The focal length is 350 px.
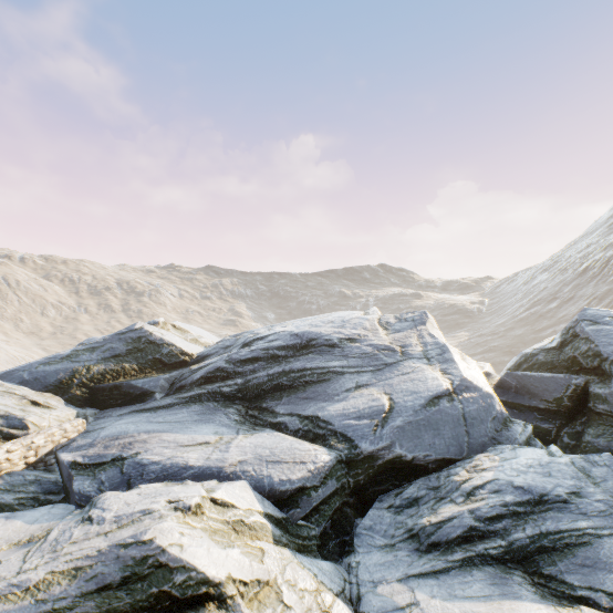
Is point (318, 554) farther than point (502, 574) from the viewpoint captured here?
Yes

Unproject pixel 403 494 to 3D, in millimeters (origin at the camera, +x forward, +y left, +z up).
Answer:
(9075, -2521, -4952)

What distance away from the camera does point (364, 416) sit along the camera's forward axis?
10327mm

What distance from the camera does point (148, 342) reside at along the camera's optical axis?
59.0 ft

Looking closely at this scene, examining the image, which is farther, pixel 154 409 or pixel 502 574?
pixel 154 409

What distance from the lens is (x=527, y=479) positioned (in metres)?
7.95

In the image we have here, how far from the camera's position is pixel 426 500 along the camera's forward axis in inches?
338

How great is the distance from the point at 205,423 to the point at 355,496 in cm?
550

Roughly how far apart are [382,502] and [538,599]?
3.97 metres

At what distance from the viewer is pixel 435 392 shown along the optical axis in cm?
1072

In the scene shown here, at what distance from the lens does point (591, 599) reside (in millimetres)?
5596

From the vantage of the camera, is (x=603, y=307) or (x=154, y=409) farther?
(x=603, y=307)

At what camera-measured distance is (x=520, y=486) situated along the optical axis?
305 inches

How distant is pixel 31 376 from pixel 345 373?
13.5 metres

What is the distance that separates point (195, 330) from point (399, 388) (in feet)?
56.0

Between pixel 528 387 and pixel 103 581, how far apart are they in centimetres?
1440

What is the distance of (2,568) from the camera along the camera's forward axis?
17.4 feet

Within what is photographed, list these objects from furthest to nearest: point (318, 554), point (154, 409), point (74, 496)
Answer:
point (154, 409) > point (74, 496) > point (318, 554)

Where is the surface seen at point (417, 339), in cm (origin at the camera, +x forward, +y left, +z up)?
(1472, -459, -144)

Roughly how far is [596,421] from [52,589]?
49.1 ft

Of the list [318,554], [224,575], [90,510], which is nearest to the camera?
[224,575]

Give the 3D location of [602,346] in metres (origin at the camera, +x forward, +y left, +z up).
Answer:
(12.34, -10.15, -1.47)

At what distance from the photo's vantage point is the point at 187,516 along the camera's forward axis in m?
6.02
